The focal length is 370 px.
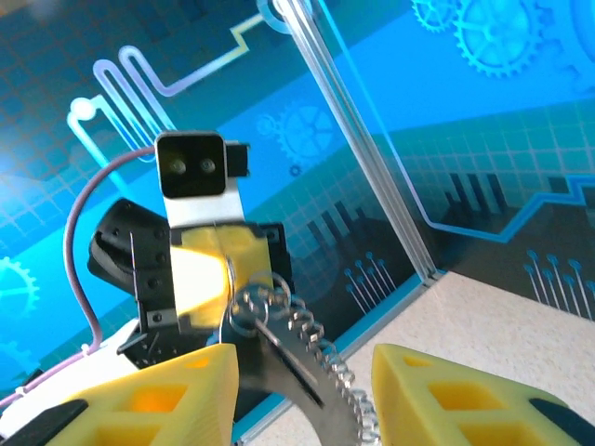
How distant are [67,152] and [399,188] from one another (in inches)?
28.40

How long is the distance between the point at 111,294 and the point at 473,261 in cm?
78.1

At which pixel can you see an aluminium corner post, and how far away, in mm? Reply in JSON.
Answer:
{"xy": [363, 150], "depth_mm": 880}

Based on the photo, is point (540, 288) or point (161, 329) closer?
point (161, 329)

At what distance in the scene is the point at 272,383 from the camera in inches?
6.24

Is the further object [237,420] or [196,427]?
[237,420]

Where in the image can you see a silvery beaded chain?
(343, 373)

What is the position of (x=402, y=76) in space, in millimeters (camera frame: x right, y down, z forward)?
(190, -276, 665)

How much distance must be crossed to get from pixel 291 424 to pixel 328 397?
0.72 meters

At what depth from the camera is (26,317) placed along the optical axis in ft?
2.28

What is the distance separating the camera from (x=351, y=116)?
850 millimetres

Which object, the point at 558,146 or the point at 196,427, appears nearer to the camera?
the point at 196,427

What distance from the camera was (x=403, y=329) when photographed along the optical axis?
0.85 meters

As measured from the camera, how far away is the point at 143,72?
703mm

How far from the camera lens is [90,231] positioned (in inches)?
28.07

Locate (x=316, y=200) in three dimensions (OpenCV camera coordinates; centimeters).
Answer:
(4.3, -6.4, 87.9)

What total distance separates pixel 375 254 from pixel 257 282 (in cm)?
81.6

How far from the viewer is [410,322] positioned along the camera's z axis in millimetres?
854

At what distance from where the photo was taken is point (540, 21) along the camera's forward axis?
42.5cm
